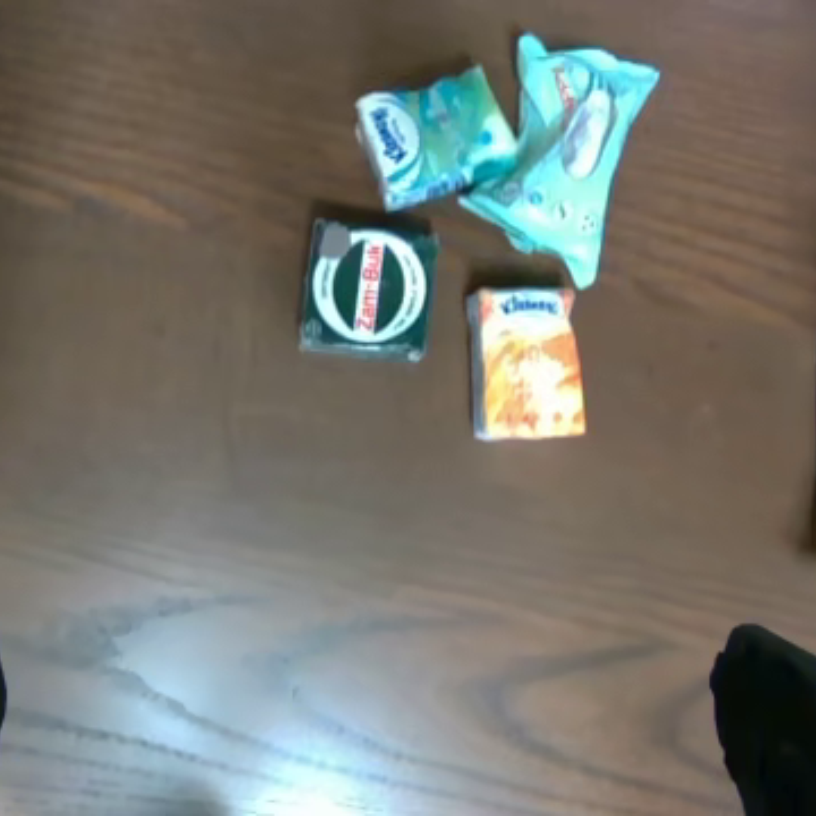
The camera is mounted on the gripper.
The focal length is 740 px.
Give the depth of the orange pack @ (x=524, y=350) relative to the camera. Roughly 36 cm
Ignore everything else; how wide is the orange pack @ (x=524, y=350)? Roughly 5 cm
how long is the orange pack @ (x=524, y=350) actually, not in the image Roughly 7 cm
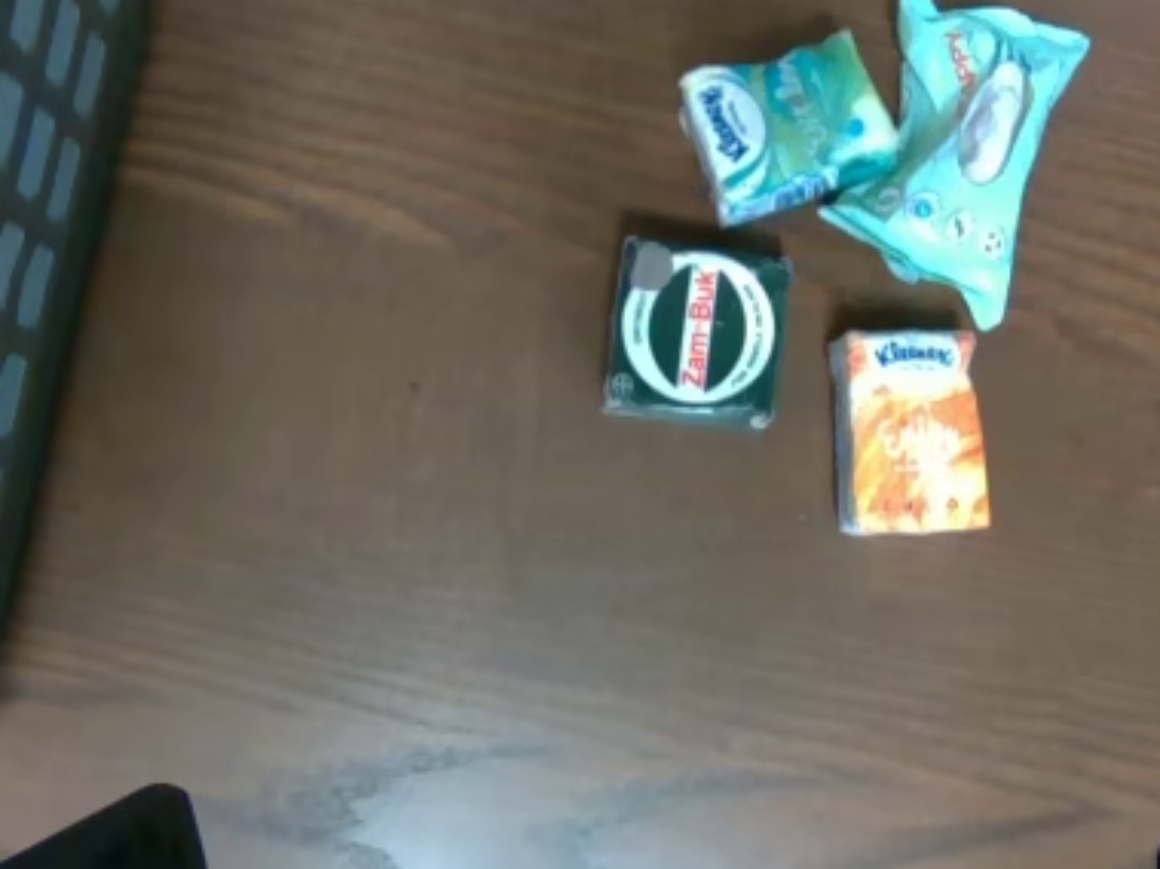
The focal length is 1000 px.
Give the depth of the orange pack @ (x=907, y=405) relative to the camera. Roughly 36 cm
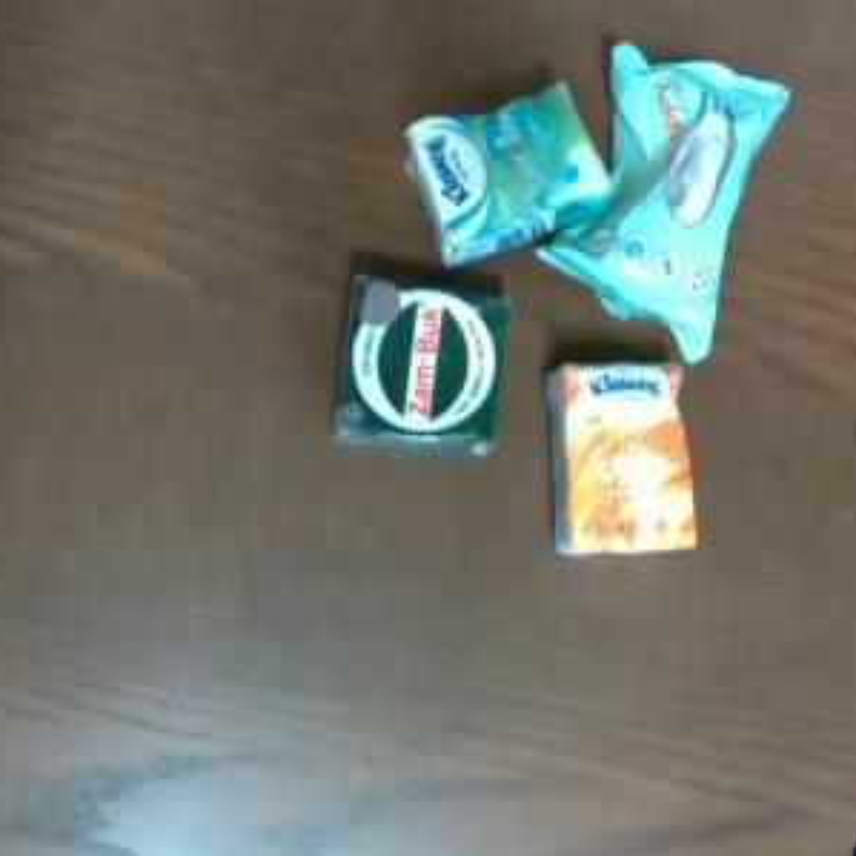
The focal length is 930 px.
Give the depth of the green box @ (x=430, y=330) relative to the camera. Roughly 36 cm
